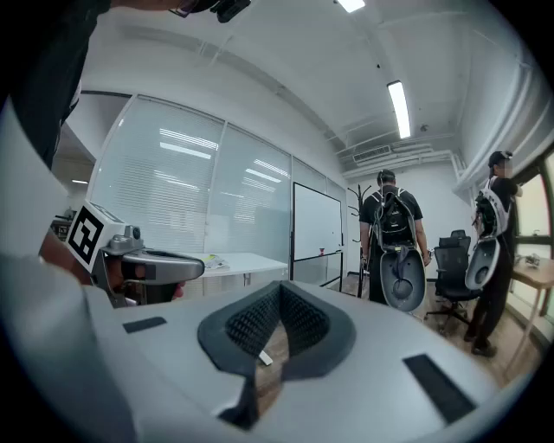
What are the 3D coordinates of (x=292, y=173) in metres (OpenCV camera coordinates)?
(0.188, -0.687, 1.955)

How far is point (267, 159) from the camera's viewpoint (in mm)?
1666

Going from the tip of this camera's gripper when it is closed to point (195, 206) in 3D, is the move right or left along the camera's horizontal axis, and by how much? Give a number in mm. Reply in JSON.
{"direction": "left", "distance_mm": 769}

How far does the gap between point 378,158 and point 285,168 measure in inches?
92.50

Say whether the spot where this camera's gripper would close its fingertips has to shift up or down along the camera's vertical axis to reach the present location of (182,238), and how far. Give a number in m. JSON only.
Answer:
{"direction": "down", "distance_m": 0.126}

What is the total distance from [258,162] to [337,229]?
1.567 m

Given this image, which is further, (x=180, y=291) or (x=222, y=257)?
(x=222, y=257)

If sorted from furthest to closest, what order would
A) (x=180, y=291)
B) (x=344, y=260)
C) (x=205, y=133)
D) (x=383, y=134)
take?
(x=344, y=260), (x=383, y=134), (x=205, y=133), (x=180, y=291)

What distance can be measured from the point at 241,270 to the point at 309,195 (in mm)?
1252

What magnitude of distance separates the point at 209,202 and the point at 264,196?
26.12 inches

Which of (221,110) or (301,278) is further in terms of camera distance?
(301,278)

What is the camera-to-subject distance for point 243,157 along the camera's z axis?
143.8 centimetres

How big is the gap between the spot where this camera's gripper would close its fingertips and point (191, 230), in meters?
1.212

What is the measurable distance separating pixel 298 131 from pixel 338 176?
1609 mm

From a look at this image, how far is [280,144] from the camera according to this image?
1.844 m

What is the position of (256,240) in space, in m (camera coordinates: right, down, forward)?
(-0.267, 0.266, 1.465)

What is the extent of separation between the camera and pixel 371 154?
2.472 m

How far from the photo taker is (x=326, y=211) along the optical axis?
1.856 meters

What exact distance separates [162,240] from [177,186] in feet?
1.580

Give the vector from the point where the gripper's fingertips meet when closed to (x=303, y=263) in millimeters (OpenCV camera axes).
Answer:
(371, 660, 1847)

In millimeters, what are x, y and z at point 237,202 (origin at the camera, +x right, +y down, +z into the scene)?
(-454, -169, 1354)

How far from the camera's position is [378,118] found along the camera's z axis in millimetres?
1859

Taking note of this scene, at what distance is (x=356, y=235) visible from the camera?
3.141 m

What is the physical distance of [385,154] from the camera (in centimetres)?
224.9

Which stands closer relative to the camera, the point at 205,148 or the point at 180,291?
the point at 180,291

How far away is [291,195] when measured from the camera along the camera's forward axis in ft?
6.248

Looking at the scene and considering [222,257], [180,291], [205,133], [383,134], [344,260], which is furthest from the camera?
[344,260]
